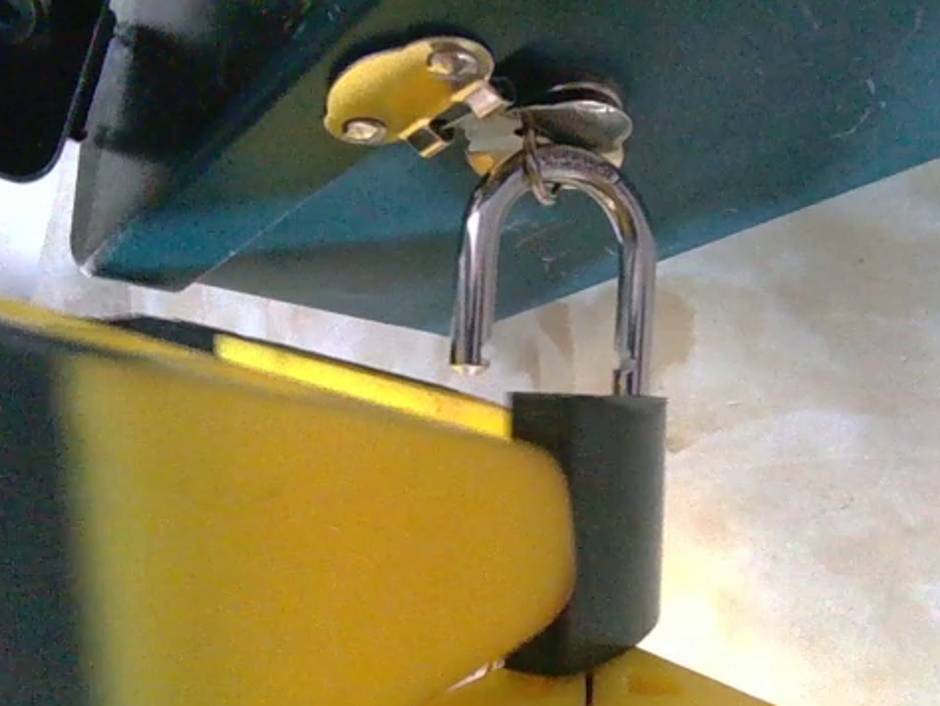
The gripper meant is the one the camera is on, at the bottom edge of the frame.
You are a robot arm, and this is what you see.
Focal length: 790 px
Q1. Lateral shift needed to align the end effector with the blue tin at column 837, row 42?
A1. Right: 2.6 cm.

Q2. Find the gripper-frame vertical offset from the pointing axis to the blue tin at column 837, row 42.
A2. Up: 7.0 cm.

Q3. how much sideways and how much vertical for the gripper to target the padlock at column 613, row 512
A3. Right: 0.3 cm and up: 2.7 cm.

Q4. What is the depth gap between the gripper fingertips and the blue tin at column 837, row 42, along the approach direction only?
A4. 1.9 cm.

